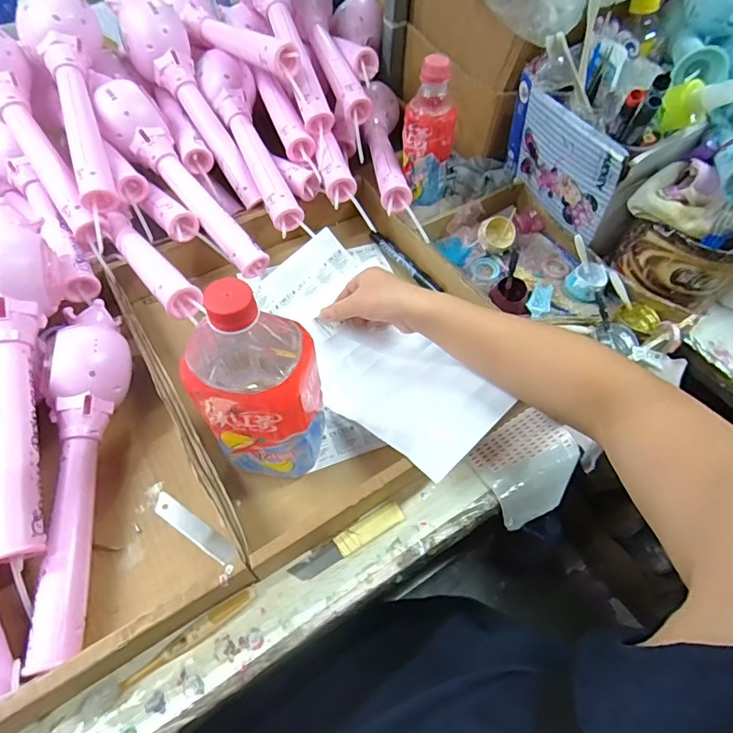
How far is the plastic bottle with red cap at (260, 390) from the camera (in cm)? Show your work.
Endpoints: (203, 291), (312, 466)
True size ~ 16.4 cm
Apparent size = sqrt((312 - 203)**2 + (466 - 291)**2) = 206 px
Focal length ~ 460 px
Depth = focal length * true size / apparent size = 460 * 16.4 / 206 = 36.6 cm
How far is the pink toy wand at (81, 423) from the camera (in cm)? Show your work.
Endpoints: (102, 300), (40, 673)
True size ~ 31.9 cm
Apparent size = sqrt((102 - 40)**2 + (673 - 300)**2) = 378 px
Depth = focal length * true size / apparent size = 460 * 31.9 / 378 = 38.8 cm
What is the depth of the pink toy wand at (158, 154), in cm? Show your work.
Endpoints: (95, 87), (268, 259)
True size ~ 28.7 cm
Apparent size = sqrt((268 - 95)**2 + (259 - 87)**2) = 244 px
Depth = focal length * true size / apparent size = 460 * 28.7 / 244 = 54.1 cm
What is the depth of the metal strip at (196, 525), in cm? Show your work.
Endpoints: (156, 500), (236, 561)
True size ~ 8.9 cm
Apparent size = sqrt((236 - 156)**2 + (561 - 500)**2) = 101 px
Depth = focal length * true size / apparent size = 460 * 8.9 / 101 = 40.5 cm
